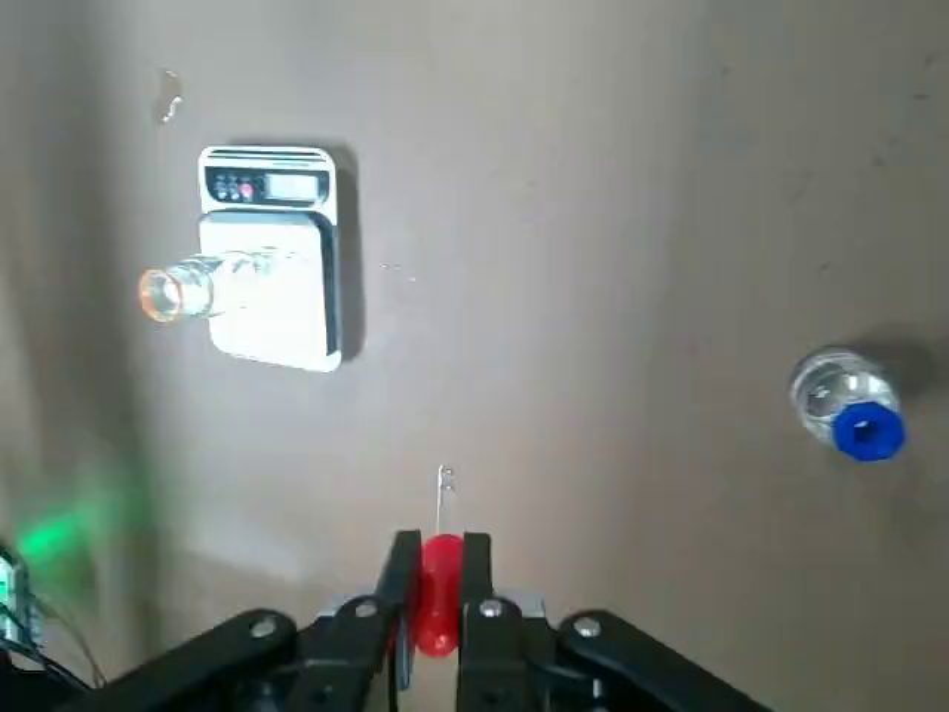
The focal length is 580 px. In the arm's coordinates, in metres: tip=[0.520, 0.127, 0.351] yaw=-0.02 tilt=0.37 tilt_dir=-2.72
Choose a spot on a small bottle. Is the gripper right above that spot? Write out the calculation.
Small bottle: pixel (845, 399)
Where the gripper would land: (608, 316)
Error right in the image ≈ 0.159 m
Error up in the image ≈ -0.028 m
Image right, in the arm's axes = (cos(yaw), sin(yaw)) = (cos(-0.02), sin(-0.02)) = (1.000, -0.020)
Image up, in the arm's axes = (-sin(yaw), cos(yaw)) = (0.020, 1.000)
Move = error right · image right + error up · image up = 0.159 · (1.000, -0.020) + (-0.028) · (0.020, 1.000) = (0.158, -0.031) m
Target = tip + move = (0.520, 0.127) + (0.158, -0.031) = (0.678, 0.096) m
Length of the move = √(0.158² + (-0.031)²) = 0.161 m
Lined up (within 0.02 m)? 0.161 ≥ 0.02, so no
